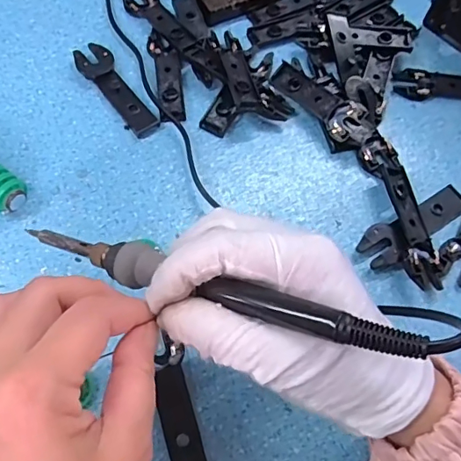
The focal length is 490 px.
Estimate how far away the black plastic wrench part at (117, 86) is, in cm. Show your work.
Endpoints: (78, 50), (151, 134)
Actual size ≈ 8.6 cm
Apparent size = √((151 − 78)² + (134 − 50)²) = 111 px
Depth = focal length × actual size ÷ apparent size = 490 × 8.6 ÷ 111 = 38.0 cm
